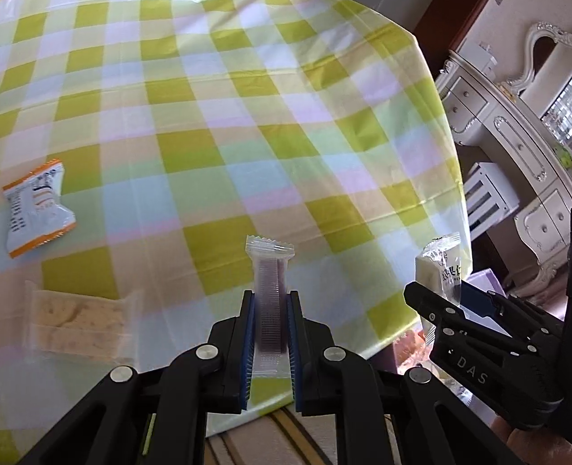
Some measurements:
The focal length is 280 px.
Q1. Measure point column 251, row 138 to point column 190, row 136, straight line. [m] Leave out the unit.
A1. 0.064

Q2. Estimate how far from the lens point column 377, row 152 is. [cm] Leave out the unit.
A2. 33.7

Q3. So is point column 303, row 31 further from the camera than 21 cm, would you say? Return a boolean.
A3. true

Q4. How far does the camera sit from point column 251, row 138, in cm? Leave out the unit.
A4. 27.9

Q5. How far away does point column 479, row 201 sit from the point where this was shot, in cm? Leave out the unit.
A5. 99.0

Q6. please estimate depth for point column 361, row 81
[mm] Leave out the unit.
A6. 339

